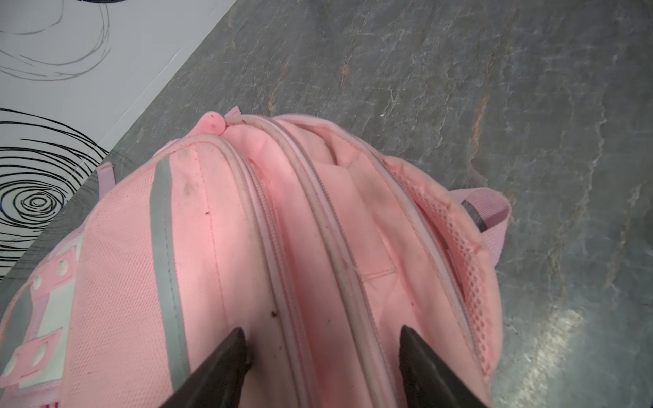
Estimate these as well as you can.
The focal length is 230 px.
Query: Trimming one side off the image so that the grey strip at pixel (162, 186) is cut out, which side goes, the right or left?
Result: Left
Query: Which way should the wrist camera pan, left or right, to bring the grey strip at pixel (162, 186) to the middle of the image?
Result: Left
